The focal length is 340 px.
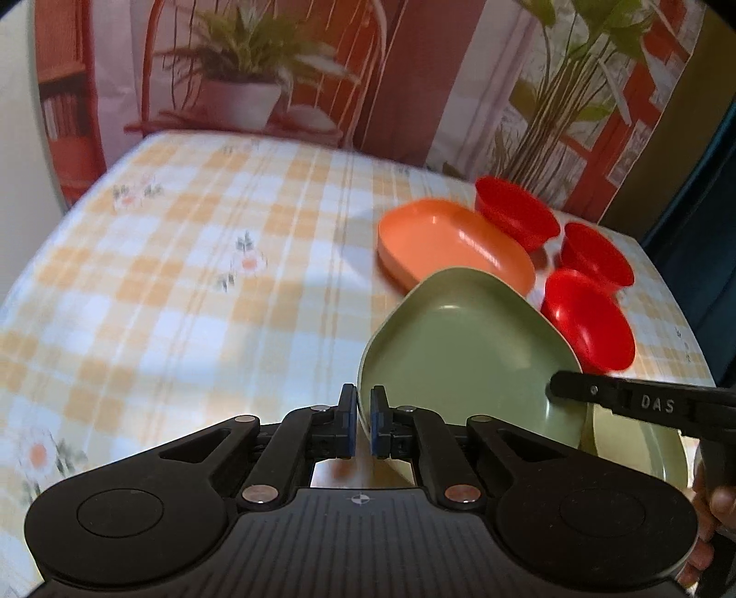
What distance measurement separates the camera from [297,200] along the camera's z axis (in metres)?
0.333

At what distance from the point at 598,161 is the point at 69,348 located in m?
0.738

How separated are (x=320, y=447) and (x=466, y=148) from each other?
53.0 centimetres

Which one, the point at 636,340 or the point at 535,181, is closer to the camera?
the point at 636,340

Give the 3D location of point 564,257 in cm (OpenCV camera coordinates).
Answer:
(23.1, -5.9, 34.1)

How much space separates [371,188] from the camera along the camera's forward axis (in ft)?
1.237

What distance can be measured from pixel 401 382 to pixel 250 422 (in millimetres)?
97

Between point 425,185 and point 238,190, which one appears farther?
point 425,185

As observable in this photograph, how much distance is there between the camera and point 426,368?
17.8 centimetres

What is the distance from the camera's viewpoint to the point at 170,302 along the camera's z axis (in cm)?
22.6

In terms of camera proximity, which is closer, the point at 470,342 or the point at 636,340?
the point at 470,342

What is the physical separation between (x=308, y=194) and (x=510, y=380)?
10.51 inches

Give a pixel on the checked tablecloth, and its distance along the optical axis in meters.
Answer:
(184, 285), 0.239 meters

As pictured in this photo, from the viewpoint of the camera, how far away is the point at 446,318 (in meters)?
0.196

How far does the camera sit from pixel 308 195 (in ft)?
1.127

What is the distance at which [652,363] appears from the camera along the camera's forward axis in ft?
0.984

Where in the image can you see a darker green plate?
[465,354]

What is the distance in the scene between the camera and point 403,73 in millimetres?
408

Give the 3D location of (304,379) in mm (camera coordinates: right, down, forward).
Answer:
(-36, 45, 215)
